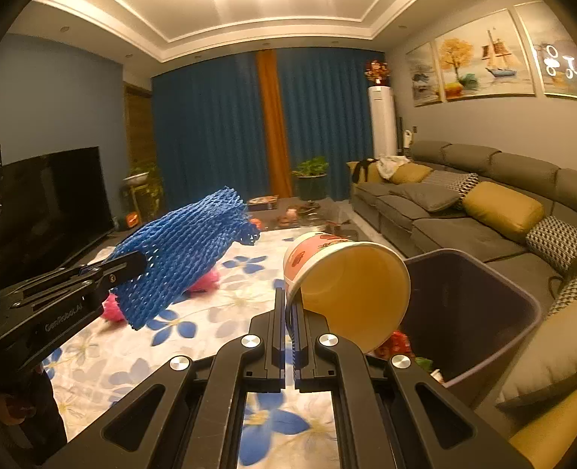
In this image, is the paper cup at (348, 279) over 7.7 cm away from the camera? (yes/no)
Yes.
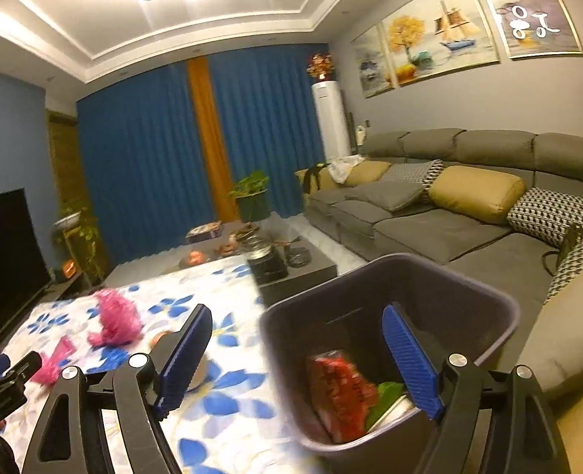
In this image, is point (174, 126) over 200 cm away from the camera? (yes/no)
Yes.
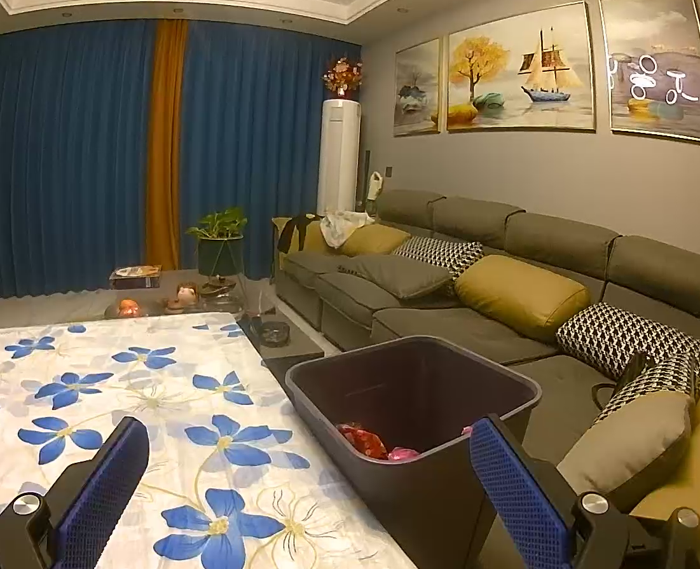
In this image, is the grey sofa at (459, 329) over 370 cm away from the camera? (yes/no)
No.
